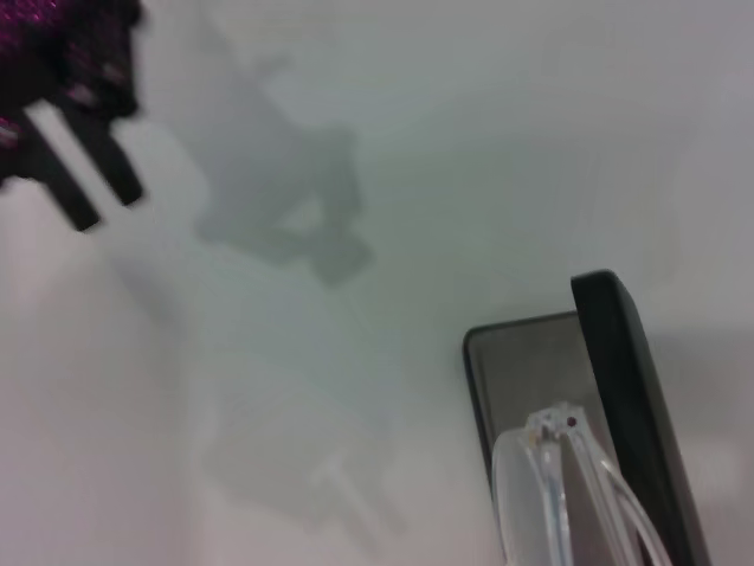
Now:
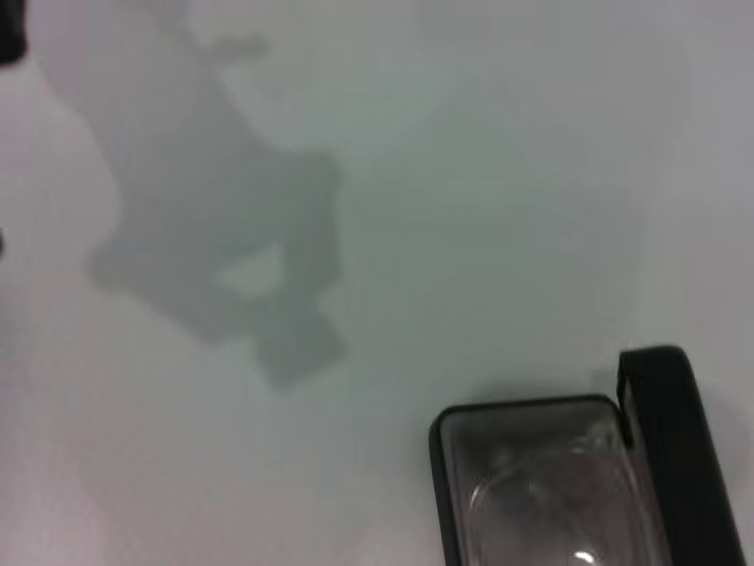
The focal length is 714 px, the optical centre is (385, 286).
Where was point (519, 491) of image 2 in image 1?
[530, 385]
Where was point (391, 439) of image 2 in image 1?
[437, 357]
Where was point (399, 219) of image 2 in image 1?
[433, 199]
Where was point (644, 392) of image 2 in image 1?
[585, 304]
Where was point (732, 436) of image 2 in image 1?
[701, 334]
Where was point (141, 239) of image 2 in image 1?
[255, 236]
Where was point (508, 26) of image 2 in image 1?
[511, 32]
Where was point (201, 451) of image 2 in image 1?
[310, 374]
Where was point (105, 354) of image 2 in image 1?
[241, 316]
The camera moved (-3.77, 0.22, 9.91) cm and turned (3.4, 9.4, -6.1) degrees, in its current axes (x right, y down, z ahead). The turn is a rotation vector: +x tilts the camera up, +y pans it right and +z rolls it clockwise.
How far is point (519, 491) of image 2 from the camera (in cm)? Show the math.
In image 1: (530, 385)
Lens distortion: small
Corrected for the turn = (530, 385) rotated by (-3.4, -9.4, 6.1) degrees = (399, 435)
Shift in x = 399 - 519 = -120 px
Pixels from centre = 399 - 385 = 14 px
Depth = (focal length * move right - pixels from centre * move ahead) / shift = (714 * (-3.77) - 14 * 9.91) / (-120) = (-2691.78 - 138.74) / (-120) = -2830.52 / (-120) = 23.6 cm
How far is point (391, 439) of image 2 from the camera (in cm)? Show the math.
In image 1: (437, 357)
Lens distortion: small
Corrected for the turn = (437, 357) rotated by (-3.4, -9.4, 6.1) degrees = (309, 399)
Shift in x = 309 - 391 = -82 px
Pixels from centre = 309 - 385 = -76 px
Depth = (focal length * move right - pixels from centre * move ahead) / shift = (714 * (-3.77) - (-76) * 9.91) / (-82) = (-2691.78 - (-753.16)) / (-82) = -1938.62 / (-82) = 23.6 cm
